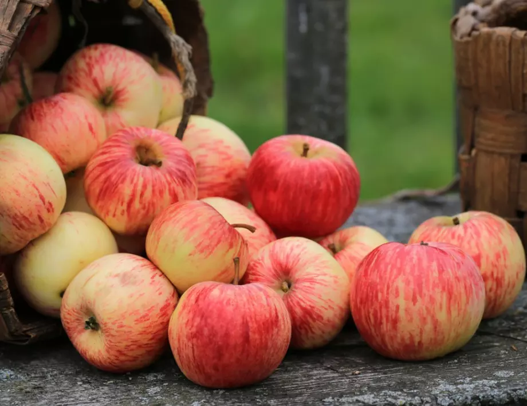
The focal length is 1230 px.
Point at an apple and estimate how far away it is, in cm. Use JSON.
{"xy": [229, 334], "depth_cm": 68.6}
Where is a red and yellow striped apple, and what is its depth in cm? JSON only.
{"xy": [416, 300], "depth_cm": 71.8}
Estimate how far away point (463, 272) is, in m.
0.727
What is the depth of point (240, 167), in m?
0.859
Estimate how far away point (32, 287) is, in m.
0.760
